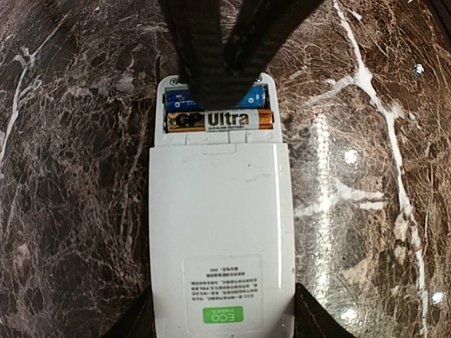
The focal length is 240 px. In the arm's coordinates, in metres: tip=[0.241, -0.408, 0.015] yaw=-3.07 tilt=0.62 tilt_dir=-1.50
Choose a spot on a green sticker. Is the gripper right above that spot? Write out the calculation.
Green sticker: pixel (223, 315)
Where the gripper would land: (225, 297)
Error right in the image ≈ -0.001 m
Error up in the image ≈ -0.002 m
Image right, in the arm's axes = (cos(yaw), sin(yaw)) = (cos(-3.07), sin(-3.07)) = (-0.997, -0.072)
Image up, in the arm's axes = (-sin(yaw), cos(yaw)) = (0.072, -0.997)
Move = error right × image right + error up × image up = -0.001 × (-0.997, -0.072) + (-0.002) × (0.072, -0.997) = (0.001, 0.002) m
Target = tip + move = (0.241, -0.408) + (0.001, 0.002) = (0.242, -0.406) m
Length of the move = √(0.001² + 0.002²) = 0.002 m
Lined up (within 0.02 m)? 0.002 < 0.02, so yes
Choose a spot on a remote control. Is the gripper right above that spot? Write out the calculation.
Remote control: pixel (223, 225)
Where the gripper would land: (225, 297)
Error right in the image ≈ -0.001 m
Error up in the image ≈ 0.032 m
Image right, in the arm's axes = (cos(yaw), sin(yaw)) = (cos(-3.07), sin(-3.07)) = (-0.997, -0.072)
Image up, in the arm's axes = (-sin(yaw), cos(yaw)) = (0.072, -0.997)
Move = error right × image right + error up × image up = -0.001 × (-0.997, -0.072) + 0.032 × (0.072, -0.997) = (0.003, -0.032) m
Target = tip + move = (0.241, -0.408) + (0.003, -0.032) = (0.244, -0.440) m
Length of the move = √(0.003² + (-0.032)²) = 0.032 m
Lined up (within 0.02 m)? 0.032 ≥ 0.02, so no
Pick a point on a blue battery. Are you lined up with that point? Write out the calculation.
Blue battery: pixel (257, 95)
Where the gripper would land: (225, 297)
Error right in the image ≈ 0.015 m
Error up in the image ≈ 0.084 m
Image right, in the arm's axes = (cos(yaw), sin(yaw)) = (cos(-3.07), sin(-3.07)) = (-0.997, -0.072)
Image up, in the arm's axes = (-sin(yaw), cos(yaw)) = (0.072, -0.997)
Move = error right × image right + error up × image up = 0.015 × (-0.997, -0.072) + 0.084 × (0.072, -0.997) = (-0.009, -0.085) m
Target = tip + move = (0.241, -0.408) + (-0.009, -0.085) = (0.232, -0.493) m
Length of the move = √((-0.009)² + (-0.085)²) = 0.085 m
Lined up (within 0.02 m)? 0.085 ≥ 0.02, so no
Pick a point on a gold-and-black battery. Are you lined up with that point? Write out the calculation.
Gold-and-black battery: pixel (218, 120)
Where the gripper would land: (225, 297)
Error right in the image ≈ -0.002 m
Error up in the image ≈ 0.073 m
Image right, in the arm's axes = (cos(yaw), sin(yaw)) = (cos(-3.07), sin(-3.07)) = (-0.997, -0.072)
Image up, in the arm's axes = (-sin(yaw), cos(yaw)) = (0.072, -0.997)
Move = error right × image right + error up × image up = -0.002 × (-0.997, -0.072) + 0.073 × (0.072, -0.997) = (0.007, -0.073) m
Target = tip + move = (0.241, -0.408) + (0.007, -0.073) = (0.248, -0.481) m
Length of the move = √(0.007² + (-0.073)²) = 0.073 m
Lined up (within 0.02 m)? 0.073 ≥ 0.02, so no
